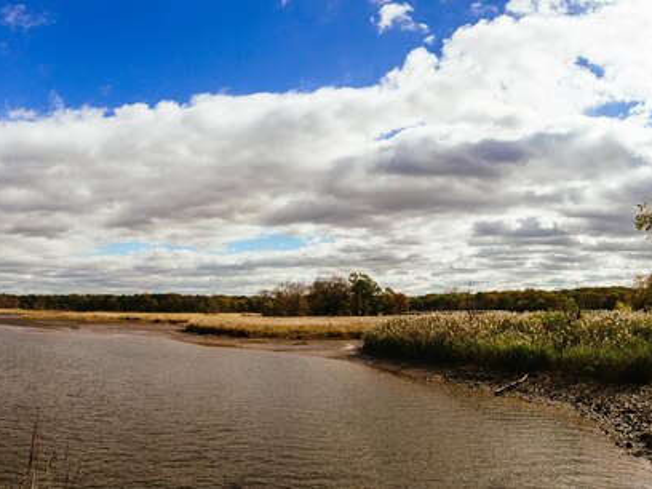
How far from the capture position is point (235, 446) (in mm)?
18544

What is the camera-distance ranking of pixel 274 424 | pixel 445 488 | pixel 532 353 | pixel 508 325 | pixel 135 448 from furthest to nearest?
pixel 508 325 → pixel 532 353 → pixel 274 424 → pixel 135 448 → pixel 445 488

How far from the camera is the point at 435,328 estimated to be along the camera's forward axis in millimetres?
41713

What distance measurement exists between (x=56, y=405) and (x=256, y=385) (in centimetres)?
955

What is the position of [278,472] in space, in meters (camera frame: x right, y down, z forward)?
(-1.18, 5.67, 15.95)

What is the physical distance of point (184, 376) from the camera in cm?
3541

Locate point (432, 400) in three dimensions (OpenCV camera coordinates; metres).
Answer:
(4.51, 6.63, 27.38)

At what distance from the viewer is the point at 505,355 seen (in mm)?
33443

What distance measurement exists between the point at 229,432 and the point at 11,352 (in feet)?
127

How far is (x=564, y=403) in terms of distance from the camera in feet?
86.1

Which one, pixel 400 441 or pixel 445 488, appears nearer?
pixel 445 488

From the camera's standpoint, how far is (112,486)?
47.4ft

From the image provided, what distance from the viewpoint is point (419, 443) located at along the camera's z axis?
1922cm

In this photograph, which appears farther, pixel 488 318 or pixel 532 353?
pixel 488 318

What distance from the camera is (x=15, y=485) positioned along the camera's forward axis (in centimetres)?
1387

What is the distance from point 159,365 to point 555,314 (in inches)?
995

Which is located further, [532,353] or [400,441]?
[532,353]

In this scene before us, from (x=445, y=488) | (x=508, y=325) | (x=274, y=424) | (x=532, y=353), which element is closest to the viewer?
(x=445, y=488)

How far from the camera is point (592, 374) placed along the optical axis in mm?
28160

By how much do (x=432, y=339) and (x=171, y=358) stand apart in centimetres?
1924

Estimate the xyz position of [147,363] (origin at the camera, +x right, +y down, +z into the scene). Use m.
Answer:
(-12.01, 8.03, 42.98)

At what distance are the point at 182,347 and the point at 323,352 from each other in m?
14.5

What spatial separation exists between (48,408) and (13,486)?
1164cm
